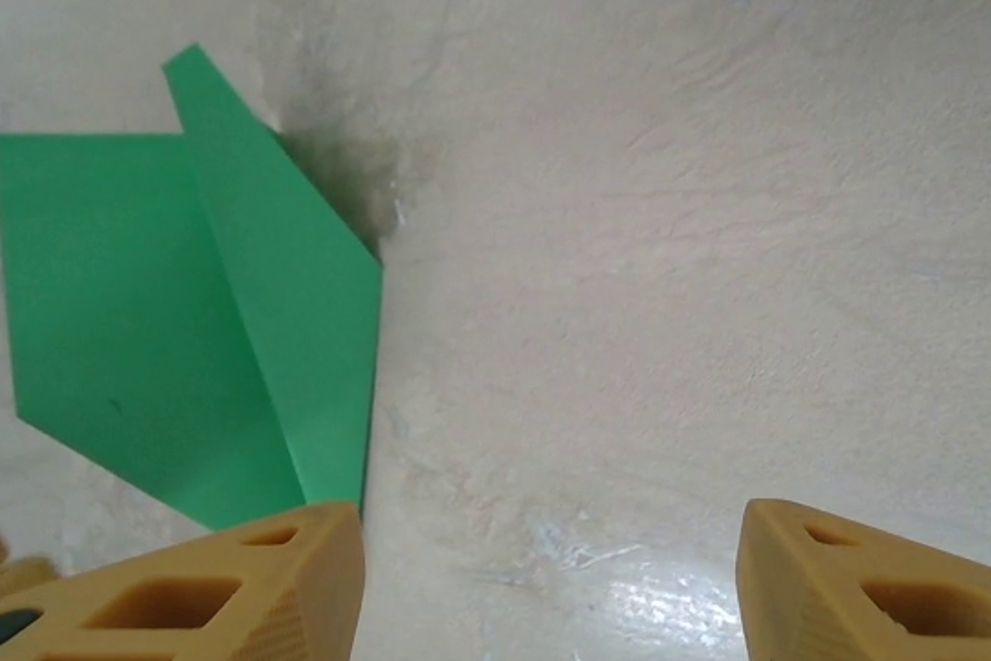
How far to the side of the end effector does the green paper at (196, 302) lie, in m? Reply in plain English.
For the green paper: 0.134 m left.
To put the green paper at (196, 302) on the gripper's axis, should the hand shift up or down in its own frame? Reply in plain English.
You'd move down.
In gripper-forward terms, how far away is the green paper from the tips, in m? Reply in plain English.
About 0.164 m, forward only.
